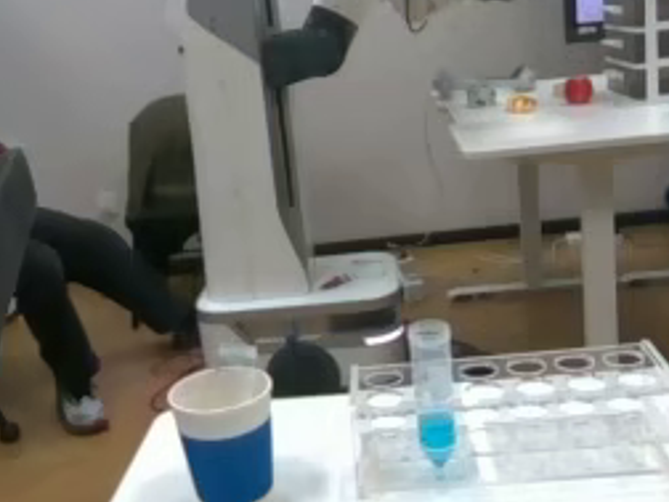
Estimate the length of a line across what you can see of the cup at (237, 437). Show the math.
True size ≈ 6.6 cm
Opposite edges: (180, 440), (270, 436)
Size in pixels = √((270 - 180)² + (440 - 436)²) = 90 px
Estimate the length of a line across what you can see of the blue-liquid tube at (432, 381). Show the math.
True size ≈ 11.1 cm
Opposite edges: (427, 319), (439, 465)
Size in pixels = √((439 - 427)² + (465 - 319)²) = 146 px
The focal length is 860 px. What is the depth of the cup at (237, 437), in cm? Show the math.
Distance = focal length × true size / size in pixels = 860 × 6.6 / 90 = 63.1 cm
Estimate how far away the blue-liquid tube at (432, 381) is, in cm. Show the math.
Distance = focal length × true size / size in pixels = 860 × 11.1 / 146 = 65.4 cm
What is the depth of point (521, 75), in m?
2.641
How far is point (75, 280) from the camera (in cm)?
265.2
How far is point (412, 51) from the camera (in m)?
3.512
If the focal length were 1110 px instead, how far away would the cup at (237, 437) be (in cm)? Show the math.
Distance = focal length × true size / size in pixels = 1110 × 6.6 / 90 = 81.4 cm
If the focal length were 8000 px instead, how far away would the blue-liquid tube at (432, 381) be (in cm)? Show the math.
Distance = focal length × true size / size in pixels = 8000 × 11.1 / 146 = 608.2 cm
